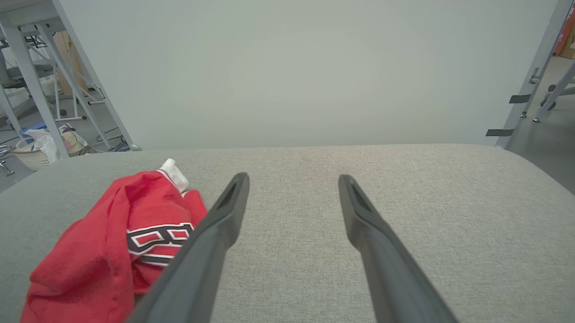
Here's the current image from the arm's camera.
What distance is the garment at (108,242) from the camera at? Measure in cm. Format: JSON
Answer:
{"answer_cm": 18.1}
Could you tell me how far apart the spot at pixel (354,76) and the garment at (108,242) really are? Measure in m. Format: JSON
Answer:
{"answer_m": 0.568}
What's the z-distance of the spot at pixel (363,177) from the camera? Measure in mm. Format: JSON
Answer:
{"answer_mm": 354}
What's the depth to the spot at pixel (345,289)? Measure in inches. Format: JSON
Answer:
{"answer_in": 8.6}
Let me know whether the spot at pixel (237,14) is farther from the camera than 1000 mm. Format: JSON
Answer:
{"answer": false}
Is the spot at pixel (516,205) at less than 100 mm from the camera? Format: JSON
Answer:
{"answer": false}
